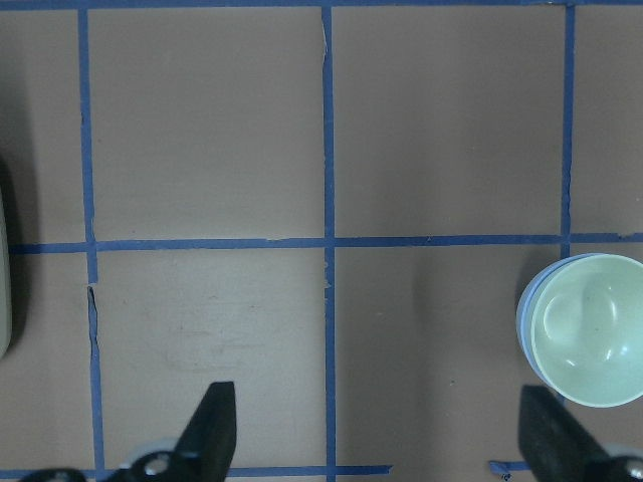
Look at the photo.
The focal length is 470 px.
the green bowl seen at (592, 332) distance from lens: 18.3 inches
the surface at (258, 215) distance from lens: 18.8 inches
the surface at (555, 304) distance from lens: 18.3 inches
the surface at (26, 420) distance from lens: 19.3 inches
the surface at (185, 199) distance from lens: 18.7 inches
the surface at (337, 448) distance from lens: 19.4 inches
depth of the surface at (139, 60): 18.4 inches
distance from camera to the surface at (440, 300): 19.0 inches
